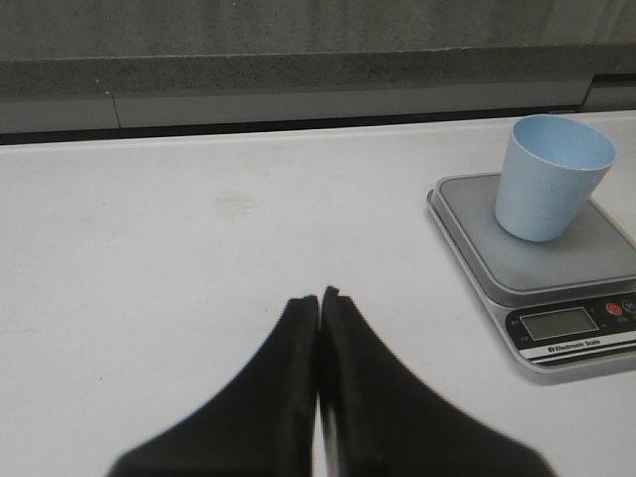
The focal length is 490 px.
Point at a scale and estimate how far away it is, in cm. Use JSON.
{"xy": [596, 269], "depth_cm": 38.8}
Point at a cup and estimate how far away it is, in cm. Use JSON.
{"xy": [549, 176], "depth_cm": 35.4}
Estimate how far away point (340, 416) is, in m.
0.078
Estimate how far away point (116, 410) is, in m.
0.320
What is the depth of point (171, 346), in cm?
35.9
